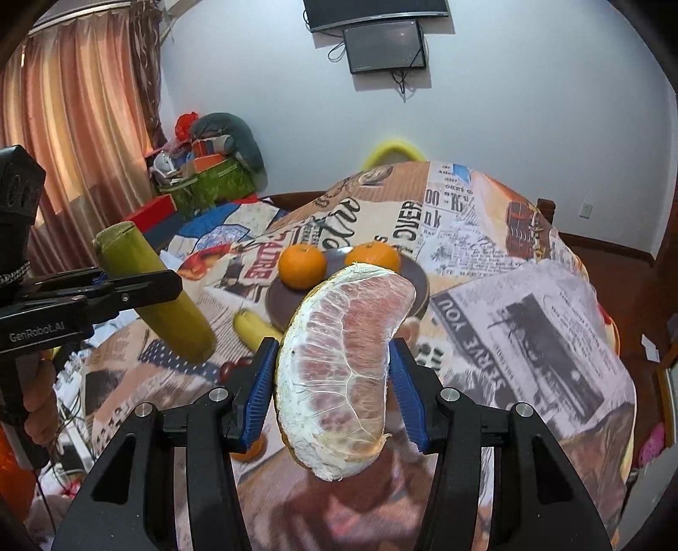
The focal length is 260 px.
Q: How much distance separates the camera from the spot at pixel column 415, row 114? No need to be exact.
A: about 1.13 m
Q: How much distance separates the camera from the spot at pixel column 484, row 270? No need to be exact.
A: about 0.32 m
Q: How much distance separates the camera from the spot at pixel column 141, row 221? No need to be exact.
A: about 0.88 m
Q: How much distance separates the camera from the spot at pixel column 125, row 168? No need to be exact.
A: about 1.22 m
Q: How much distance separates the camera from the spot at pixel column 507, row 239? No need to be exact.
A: about 0.37 m
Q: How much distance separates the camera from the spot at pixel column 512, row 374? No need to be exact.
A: about 0.19 m
